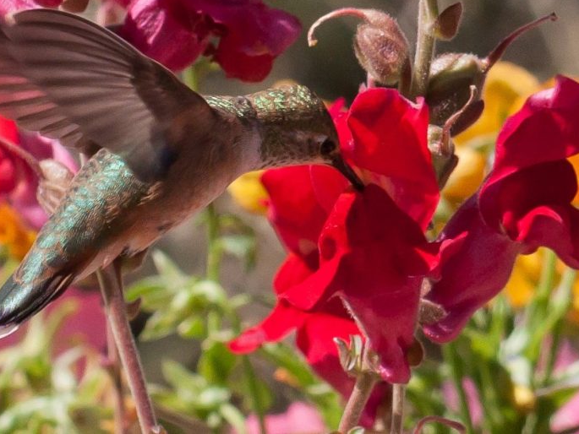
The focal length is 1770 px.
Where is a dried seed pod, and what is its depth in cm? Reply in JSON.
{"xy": [374, 45], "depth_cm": 28.3}
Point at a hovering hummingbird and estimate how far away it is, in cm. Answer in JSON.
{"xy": [107, 128], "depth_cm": 29.6}
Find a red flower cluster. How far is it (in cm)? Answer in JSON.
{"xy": [397, 221], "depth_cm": 28.5}
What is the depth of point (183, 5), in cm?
30.4
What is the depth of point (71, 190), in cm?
30.8
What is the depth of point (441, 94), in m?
0.286
